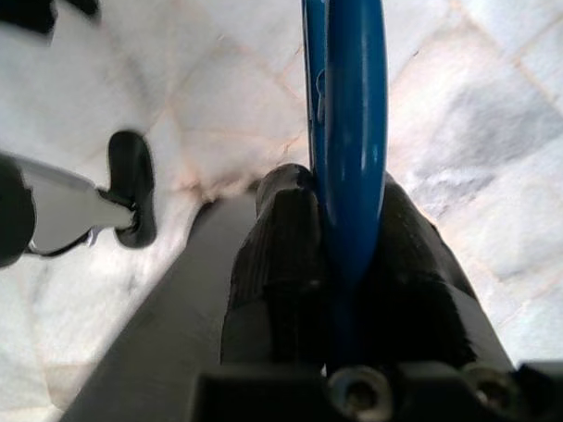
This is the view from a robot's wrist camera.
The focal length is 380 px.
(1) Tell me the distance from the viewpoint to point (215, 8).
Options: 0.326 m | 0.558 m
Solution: 0.558 m
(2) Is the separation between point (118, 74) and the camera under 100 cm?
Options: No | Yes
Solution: Yes
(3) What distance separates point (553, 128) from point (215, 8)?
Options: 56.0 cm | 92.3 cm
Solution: 56.0 cm
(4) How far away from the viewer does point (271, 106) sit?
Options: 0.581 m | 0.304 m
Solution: 0.581 m
